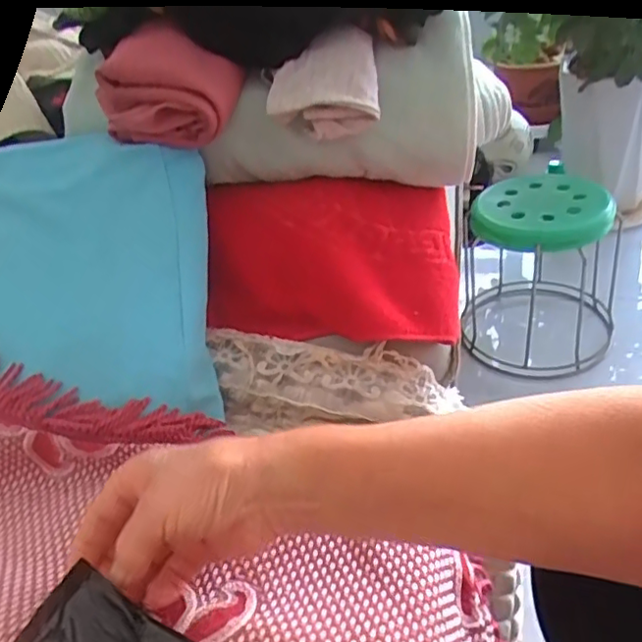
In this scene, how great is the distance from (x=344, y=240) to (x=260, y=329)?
100 millimetres

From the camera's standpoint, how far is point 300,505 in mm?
323

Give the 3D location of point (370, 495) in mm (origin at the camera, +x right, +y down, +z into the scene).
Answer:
(26, 90, 313)

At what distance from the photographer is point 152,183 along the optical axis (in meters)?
0.457

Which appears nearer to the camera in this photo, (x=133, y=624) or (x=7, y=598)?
(x=133, y=624)

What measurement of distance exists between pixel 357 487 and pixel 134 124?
31.4 centimetres

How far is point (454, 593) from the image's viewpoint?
0.384 metres

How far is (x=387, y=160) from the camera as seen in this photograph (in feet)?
1.625

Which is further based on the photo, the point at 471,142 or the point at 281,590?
the point at 471,142

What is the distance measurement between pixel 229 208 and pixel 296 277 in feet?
0.271

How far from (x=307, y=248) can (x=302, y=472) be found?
0.194 metres

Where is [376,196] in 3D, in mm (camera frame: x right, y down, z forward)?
(46, -103, 503)

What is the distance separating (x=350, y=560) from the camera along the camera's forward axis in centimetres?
38.3

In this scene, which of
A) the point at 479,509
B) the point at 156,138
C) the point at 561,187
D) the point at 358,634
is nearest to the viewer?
the point at 479,509

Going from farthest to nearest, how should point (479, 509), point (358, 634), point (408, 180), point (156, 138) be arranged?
1. point (408, 180)
2. point (156, 138)
3. point (358, 634)
4. point (479, 509)

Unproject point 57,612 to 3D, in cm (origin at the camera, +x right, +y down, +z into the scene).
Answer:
(-13.1, 14.5, 30.3)

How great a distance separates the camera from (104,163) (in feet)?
1.503

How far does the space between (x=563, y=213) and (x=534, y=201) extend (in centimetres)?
6.1

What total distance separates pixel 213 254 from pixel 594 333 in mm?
1042

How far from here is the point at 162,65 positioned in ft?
1.408

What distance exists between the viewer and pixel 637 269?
5.394 feet

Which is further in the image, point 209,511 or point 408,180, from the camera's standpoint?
point 408,180

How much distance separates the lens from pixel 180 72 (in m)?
0.435
